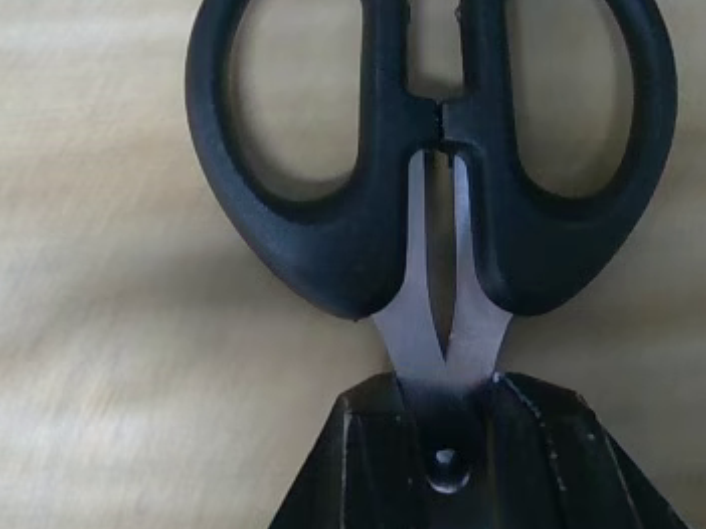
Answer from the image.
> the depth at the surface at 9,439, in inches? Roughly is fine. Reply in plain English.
From the lens, the surface at 9,439 is about 4 in away.
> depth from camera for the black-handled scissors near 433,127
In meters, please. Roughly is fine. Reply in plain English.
In camera coordinates, the black-handled scissors near 433,127 has a depth of 0.10 m.
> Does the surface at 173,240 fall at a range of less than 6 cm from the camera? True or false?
false
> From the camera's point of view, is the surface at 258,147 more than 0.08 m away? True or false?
true
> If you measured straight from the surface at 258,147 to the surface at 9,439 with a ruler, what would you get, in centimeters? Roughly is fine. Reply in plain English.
The distance separating the surface at 258,147 and the surface at 9,439 is roughly 5 cm.
